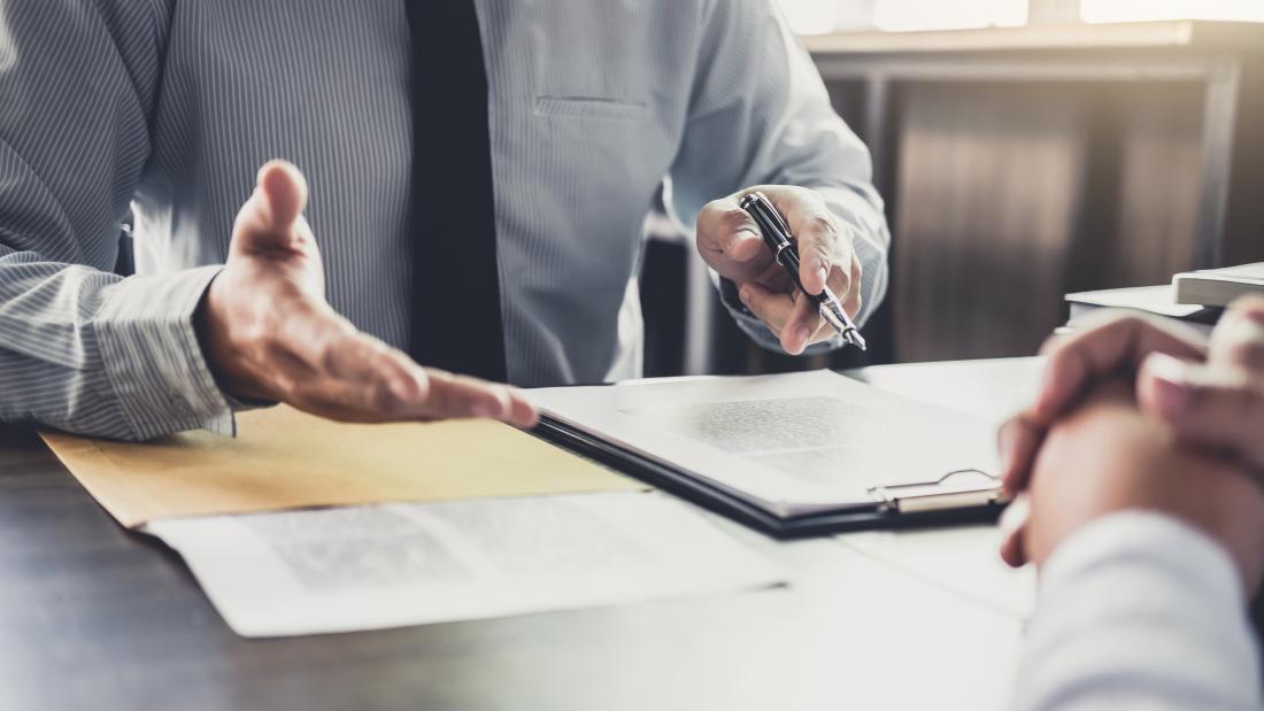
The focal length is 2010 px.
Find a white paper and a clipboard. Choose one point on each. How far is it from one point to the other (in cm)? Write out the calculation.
White paper: pixel (455, 558), depth ≈ 88.2 cm
Clipboard: pixel (722, 502), depth ≈ 97.0 cm
Gap in the image plane ≈ 12.3 cm
Depth gap = 97.0 − 88.2 = 8.8 cm
Distance = √(gap in the image plane² + depth gap²) = √(12.3² + 8.8²) = 15.1 cm
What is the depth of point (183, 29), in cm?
137.3
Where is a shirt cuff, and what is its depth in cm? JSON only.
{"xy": [161, 355], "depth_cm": 106.2}
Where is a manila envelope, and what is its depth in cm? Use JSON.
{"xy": [318, 466], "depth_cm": 101.6}
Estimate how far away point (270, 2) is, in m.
1.417
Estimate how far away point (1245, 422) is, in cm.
76.6
